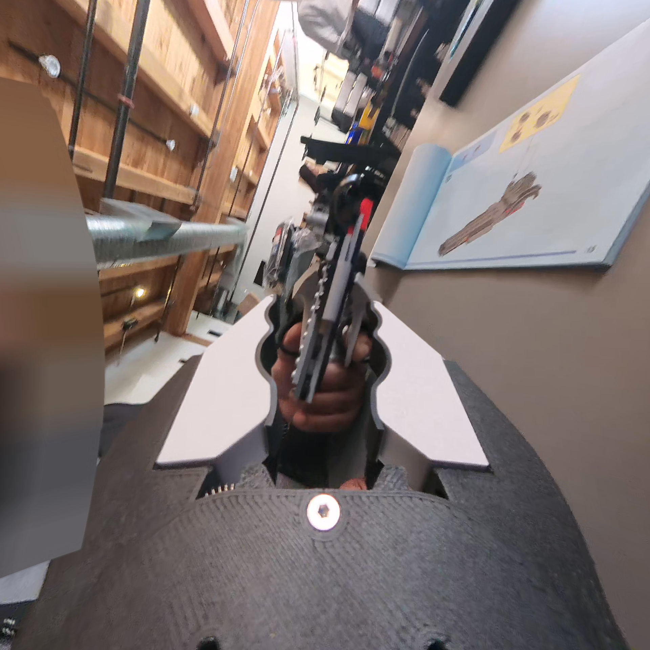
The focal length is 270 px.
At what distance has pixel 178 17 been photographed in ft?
11.406

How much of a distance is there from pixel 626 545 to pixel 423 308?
175mm

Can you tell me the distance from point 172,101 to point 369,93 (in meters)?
2.842

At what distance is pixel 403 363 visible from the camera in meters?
0.091

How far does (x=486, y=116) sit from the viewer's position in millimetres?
251

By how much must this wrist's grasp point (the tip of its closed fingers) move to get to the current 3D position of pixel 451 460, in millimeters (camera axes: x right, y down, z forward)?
(31, 46, -89)

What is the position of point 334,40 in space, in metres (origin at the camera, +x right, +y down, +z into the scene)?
(0.051, -1.548, 1.481)

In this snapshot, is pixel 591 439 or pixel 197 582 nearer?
pixel 197 582

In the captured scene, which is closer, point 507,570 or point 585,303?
point 507,570

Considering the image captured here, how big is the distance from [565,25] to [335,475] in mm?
408

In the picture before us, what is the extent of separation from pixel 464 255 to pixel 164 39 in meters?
5.186

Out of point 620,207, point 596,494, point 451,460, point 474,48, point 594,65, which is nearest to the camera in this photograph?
point 451,460

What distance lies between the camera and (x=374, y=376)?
0.912 ft

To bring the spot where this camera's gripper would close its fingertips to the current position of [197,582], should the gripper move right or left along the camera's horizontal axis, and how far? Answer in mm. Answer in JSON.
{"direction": "left", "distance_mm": 18}

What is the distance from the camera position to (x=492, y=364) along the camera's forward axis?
5.78 inches

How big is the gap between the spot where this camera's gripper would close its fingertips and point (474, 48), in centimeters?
36.9

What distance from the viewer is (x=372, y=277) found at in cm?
40.8

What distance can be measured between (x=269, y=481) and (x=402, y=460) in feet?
0.106

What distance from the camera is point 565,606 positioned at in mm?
43

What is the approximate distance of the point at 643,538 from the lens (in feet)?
0.251

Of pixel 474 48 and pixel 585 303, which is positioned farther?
pixel 474 48

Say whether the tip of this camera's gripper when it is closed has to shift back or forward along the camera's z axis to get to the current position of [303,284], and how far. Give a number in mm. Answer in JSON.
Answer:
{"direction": "forward", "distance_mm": 31}

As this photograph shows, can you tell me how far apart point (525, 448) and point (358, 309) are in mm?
133

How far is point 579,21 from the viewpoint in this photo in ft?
0.586

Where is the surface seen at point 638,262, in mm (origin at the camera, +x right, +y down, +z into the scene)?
(116, -23, 101)

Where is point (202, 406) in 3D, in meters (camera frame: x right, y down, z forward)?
(-0.034, 0.022, 0.075)

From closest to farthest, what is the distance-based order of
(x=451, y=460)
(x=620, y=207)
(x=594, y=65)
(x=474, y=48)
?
(x=451, y=460) → (x=620, y=207) → (x=594, y=65) → (x=474, y=48)
